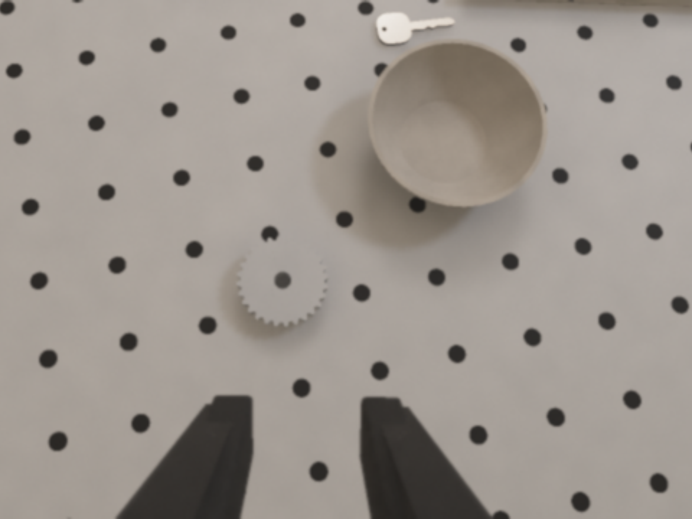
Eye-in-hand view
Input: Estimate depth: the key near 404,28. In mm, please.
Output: 383 mm
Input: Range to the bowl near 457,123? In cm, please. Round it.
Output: 37 cm
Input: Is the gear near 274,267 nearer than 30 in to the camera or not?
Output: yep
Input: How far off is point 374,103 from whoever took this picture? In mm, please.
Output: 333 mm
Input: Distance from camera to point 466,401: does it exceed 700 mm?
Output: nope
